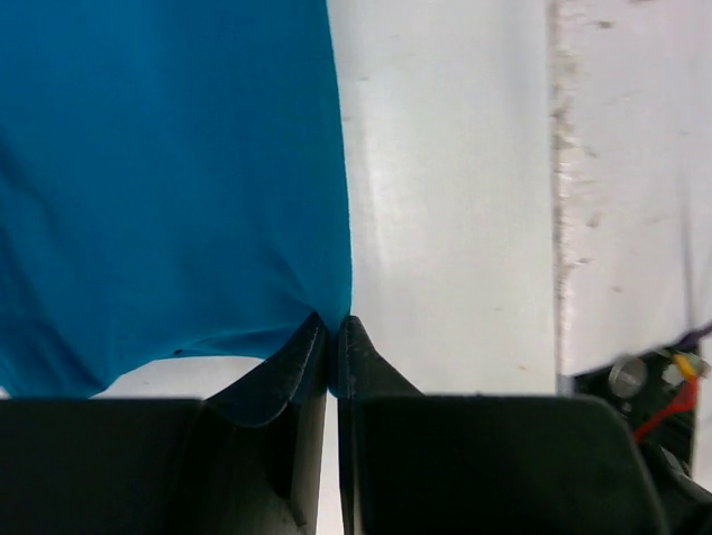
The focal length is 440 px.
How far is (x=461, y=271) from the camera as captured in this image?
251 millimetres

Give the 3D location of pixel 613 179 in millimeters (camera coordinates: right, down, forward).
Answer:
(156, -53, 266)

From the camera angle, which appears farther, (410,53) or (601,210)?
(601,210)

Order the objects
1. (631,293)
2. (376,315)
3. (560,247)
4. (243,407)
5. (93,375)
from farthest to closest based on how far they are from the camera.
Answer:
(631,293)
(560,247)
(376,315)
(93,375)
(243,407)

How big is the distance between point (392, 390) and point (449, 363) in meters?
0.192

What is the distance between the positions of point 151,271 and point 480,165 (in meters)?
0.172

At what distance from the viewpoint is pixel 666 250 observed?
29.1 cm

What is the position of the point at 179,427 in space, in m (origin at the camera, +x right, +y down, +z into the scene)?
(-0.017, 0.015, 0.040)

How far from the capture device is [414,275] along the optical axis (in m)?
0.244

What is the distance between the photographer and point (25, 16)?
0.522ft

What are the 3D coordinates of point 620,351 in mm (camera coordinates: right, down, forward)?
(183, 58, 302)

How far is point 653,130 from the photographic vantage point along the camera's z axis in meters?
0.265

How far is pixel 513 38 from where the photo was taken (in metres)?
0.227

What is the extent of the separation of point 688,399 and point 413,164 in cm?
28.4

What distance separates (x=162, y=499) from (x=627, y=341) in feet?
1.096

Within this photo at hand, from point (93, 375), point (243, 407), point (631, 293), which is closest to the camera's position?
point (243, 407)

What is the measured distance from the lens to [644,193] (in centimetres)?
27.5

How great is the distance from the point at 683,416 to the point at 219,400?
1.266 feet

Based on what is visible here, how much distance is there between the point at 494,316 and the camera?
0.265 m

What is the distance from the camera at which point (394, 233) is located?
0.234m

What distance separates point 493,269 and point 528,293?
3.1 cm

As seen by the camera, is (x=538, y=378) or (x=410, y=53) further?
(x=538, y=378)

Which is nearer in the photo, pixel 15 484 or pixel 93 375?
pixel 15 484
